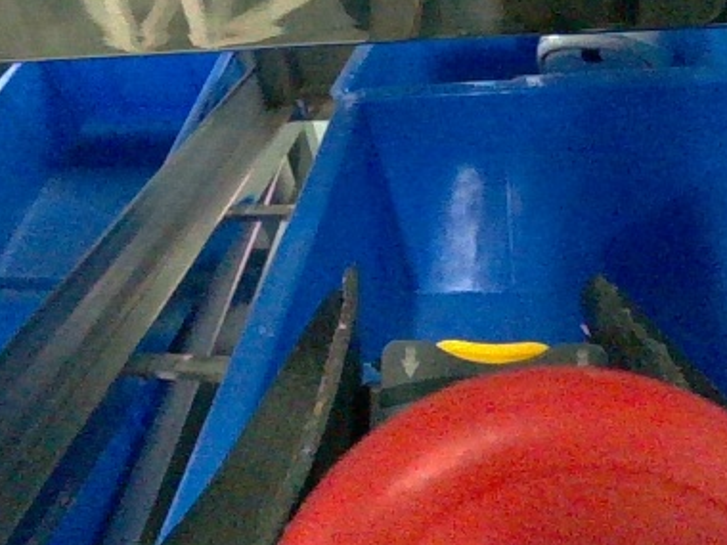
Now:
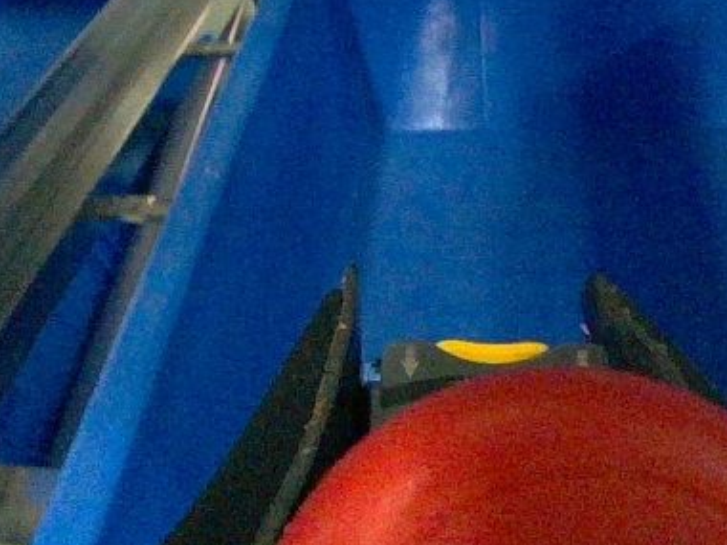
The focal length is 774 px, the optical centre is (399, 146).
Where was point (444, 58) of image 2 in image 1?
[473, 223]
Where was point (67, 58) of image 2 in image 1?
[121, 220]
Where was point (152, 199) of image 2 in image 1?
[188, 357]
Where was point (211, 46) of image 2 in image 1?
[251, 209]
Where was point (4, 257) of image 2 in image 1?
[50, 411]
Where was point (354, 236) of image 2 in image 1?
hidden
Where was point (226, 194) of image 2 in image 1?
[278, 350]
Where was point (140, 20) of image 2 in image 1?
[187, 184]
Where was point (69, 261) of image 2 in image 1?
[110, 416]
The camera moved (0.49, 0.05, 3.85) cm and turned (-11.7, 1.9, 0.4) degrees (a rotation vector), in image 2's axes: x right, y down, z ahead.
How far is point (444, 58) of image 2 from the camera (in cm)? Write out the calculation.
In image 1: (473, 223)
Lens distortion: small
With the camera's turn undone = (473, 223) rotated by (11.7, -1.9, -0.4) degrees = (447, 64)
Shift in y = 64 - 58 = 6 px, too small to triangulate
Depth ≈ 52.4 cm
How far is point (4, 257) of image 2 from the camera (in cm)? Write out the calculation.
In image 1: (50, 411)
Lens distortion: small
With the camera's turn undone = (50, 411) rotated by (11.7, -1.9, -0.4) degrees = (37, 249)
Shift in x = 37 - 4 = 33 px
Pixels from centre = 37 - 399 = -362 px
Depth = (focal length · move right - pixels from centre · move ahead) / shift = (774 · 0.49 - (-362) · 3.85) / 33 = (379.26 - (-1393.7)) / 33 = 1772.96 / 33 = 53.7 cm
